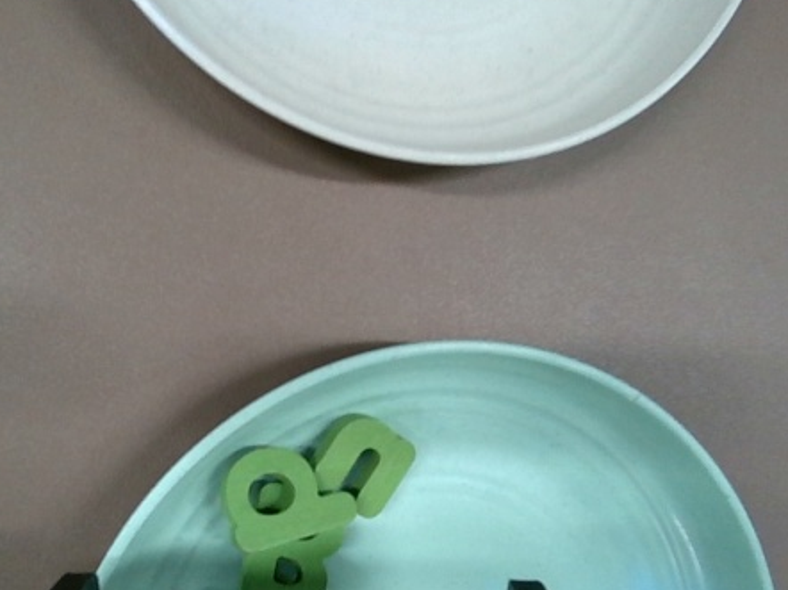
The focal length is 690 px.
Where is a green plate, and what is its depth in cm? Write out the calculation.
Pixel: (549, 476)
Edges: (106, 557), (762, 557)
Span in the image = 762 - 106 = 656 px
Actual span ≈ 17.6 cm
Depth = focal length · actual span / span in the image = 690 · 17.6 / 656 = 18.5 cm
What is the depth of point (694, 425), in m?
0.220
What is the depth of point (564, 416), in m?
0.195
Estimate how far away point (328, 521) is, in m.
0.176
